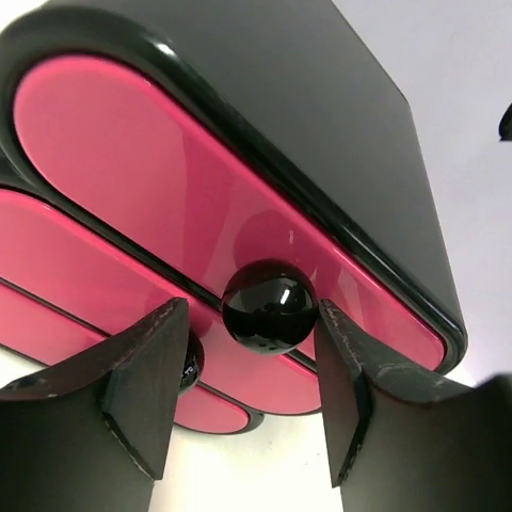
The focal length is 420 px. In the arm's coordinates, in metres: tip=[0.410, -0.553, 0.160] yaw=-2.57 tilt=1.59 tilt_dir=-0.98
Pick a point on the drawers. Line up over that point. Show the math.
Drawers: pixel (145, 181)
Going straight down, the gripper lands at: (249, 307)
Offset right in the picture ~ -0.054 m
Offset up in the picture ~ 0.009 m
Picture right, in the arm's axes = (cos(yaw), sin(yaw)) = (cos(-2.57), sin(-2.57)) = (-0.841, -0.541)
Picture up, in the arm's axes = (-sin(yaw), cos(yaw)) = (0.541, -0.841)
Move = offset right * picture right + offset up * picture up = -0.054 * (-0.841, -0.541) + 0.009 * (0.541, -0.841) = (0.050, 0.022) m
Target = tip + move = (0.410, -0.553) + (0.050, 0.022) = (0.460, -0.531) m
Length of the move = sqrt(0.050**2 + 0.022**2) = 0.055 m
Lined up to begin with (within 0.02 m)? 0.055 >= 0.02, so no
